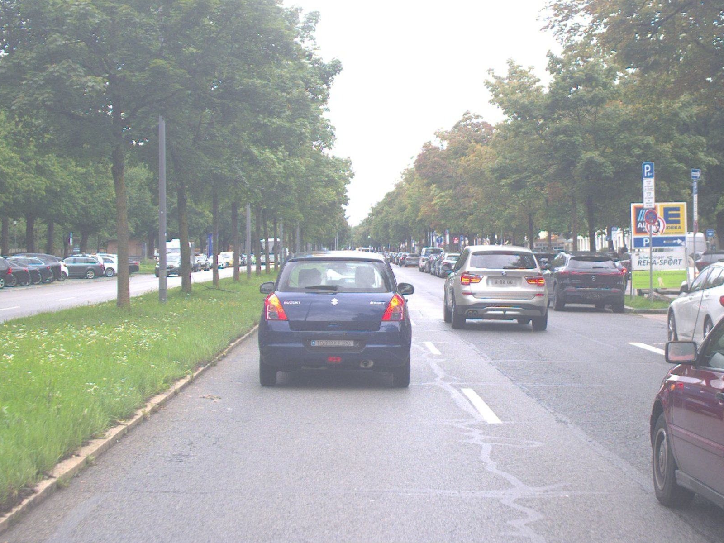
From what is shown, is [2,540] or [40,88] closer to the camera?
[2,540]

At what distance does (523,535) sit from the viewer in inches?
329

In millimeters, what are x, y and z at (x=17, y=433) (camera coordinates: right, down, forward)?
(-2161, 1011, 9757)

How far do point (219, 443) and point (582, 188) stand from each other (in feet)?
138

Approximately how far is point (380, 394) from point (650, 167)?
109 feet

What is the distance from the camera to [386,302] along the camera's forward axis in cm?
1616

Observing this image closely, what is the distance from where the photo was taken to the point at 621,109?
175 ft

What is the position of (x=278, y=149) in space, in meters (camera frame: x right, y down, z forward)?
(-2.30, -3.34, 42.78)

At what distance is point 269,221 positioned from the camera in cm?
6972

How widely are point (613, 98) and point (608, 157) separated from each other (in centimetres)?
218

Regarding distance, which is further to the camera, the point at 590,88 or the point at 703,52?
the point at 590,88

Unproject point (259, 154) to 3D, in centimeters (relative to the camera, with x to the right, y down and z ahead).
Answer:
(-283, -321, 4276)

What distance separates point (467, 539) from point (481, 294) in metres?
20.9

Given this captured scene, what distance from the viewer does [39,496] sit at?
896 cm

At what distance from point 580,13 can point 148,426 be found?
21.4 m

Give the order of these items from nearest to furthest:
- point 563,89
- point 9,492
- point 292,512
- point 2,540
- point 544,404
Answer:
point 2,540 → point 9,492 → point 292,512 → point 544,404 → point 563,89

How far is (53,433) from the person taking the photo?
9.91m

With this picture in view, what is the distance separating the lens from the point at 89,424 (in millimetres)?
11098

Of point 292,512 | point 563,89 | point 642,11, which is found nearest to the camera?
point 292,512

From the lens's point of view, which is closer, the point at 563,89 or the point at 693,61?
the point at 693,61

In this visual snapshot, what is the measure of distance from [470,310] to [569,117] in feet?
69.6

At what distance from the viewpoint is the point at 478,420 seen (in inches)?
540

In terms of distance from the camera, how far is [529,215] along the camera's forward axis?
77288 millimetres
